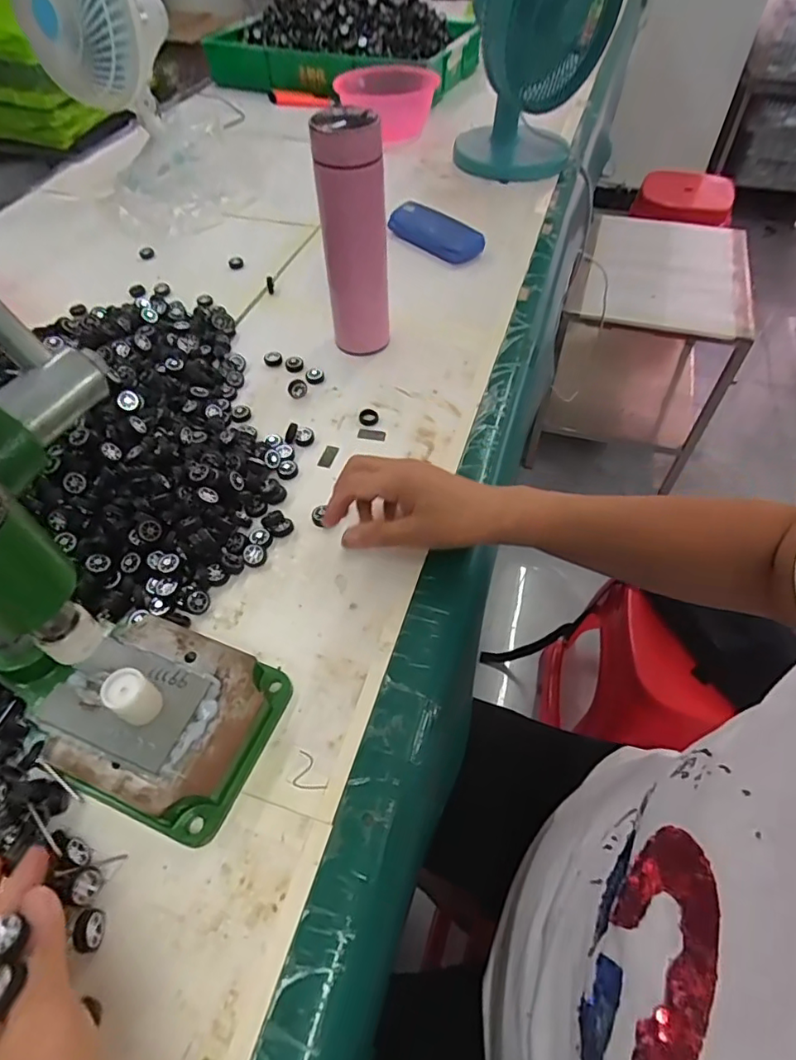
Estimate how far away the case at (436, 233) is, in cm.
77.3
